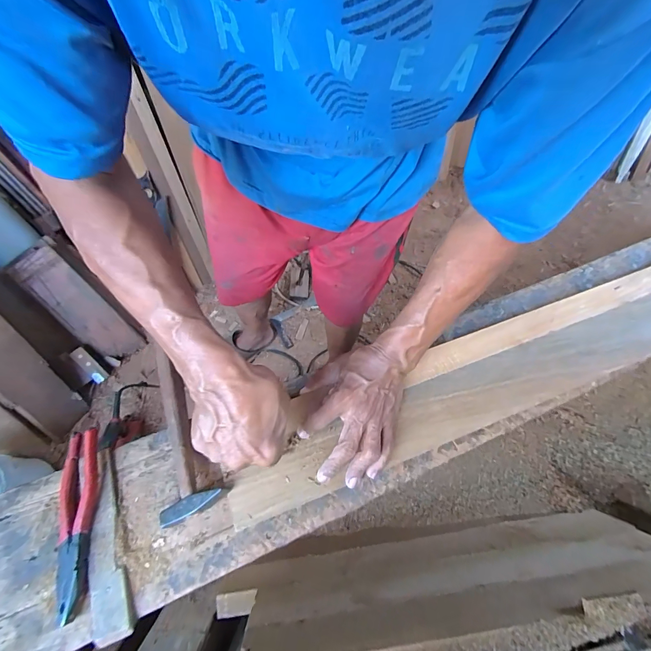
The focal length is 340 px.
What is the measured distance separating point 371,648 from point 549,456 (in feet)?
2.25

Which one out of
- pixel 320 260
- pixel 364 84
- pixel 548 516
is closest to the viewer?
pixel 364 84

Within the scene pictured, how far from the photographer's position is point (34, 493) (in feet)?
1.36

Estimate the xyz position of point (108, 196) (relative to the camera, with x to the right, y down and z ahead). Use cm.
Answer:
(-18.3, -10.9, 28.9)

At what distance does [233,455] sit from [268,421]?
1.74 inches

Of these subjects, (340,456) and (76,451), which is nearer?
(340,456)

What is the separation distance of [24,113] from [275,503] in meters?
0.41

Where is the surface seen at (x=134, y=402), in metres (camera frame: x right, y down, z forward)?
(-0.567, 0.229, 1.012)

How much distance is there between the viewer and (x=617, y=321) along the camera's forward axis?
50.2cm

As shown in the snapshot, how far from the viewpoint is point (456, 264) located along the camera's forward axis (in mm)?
382

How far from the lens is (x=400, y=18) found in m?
0.19

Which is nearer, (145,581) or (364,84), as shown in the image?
(364,84)

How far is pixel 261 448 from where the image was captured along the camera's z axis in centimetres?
31.5

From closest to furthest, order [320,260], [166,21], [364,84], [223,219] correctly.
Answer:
1. [166,21]
2. [364,84]
3. [223,219]
4. [320,260]

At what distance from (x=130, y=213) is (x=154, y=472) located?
316mm

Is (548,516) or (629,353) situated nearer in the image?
(629,353)

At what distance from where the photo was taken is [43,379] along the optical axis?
874 millimetres

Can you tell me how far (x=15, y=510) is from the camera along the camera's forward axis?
15.85 inches

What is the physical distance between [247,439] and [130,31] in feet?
1.01

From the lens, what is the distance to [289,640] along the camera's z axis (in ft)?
1.63

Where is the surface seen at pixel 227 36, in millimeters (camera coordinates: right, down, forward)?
(-63, -186, 219)

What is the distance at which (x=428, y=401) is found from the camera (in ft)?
1.47

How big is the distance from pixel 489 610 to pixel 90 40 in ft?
2.55
